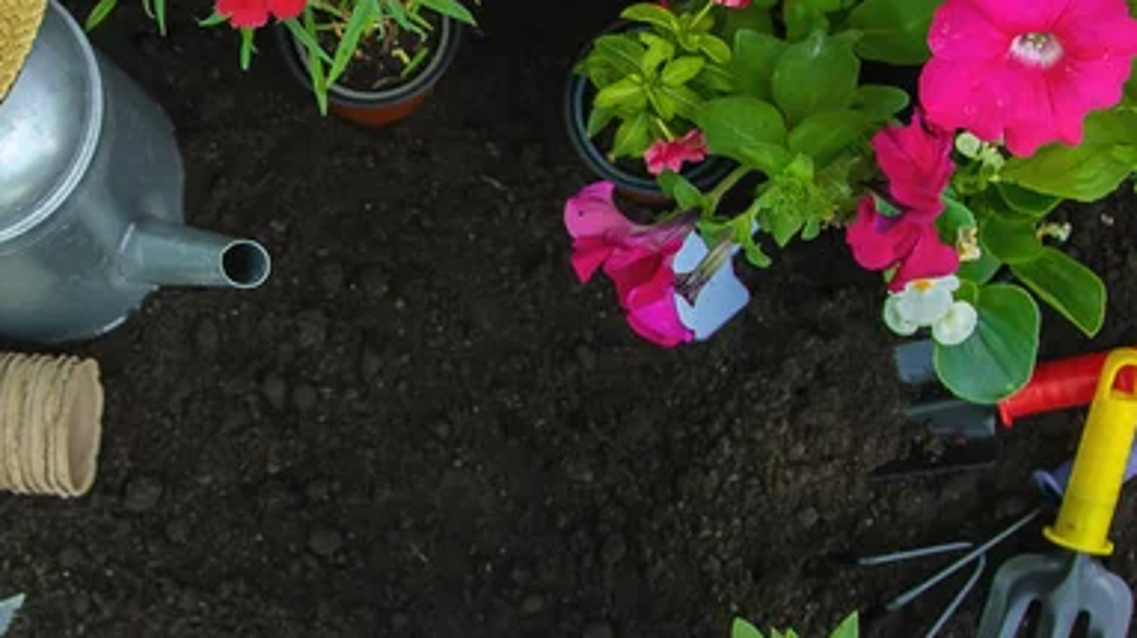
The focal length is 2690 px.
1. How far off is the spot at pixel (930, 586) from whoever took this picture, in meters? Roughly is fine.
Approximately 1.6 m.
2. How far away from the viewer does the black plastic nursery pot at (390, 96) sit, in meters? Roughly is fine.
Approximately 1.5 m.
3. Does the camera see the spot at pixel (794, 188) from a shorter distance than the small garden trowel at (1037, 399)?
Yes.
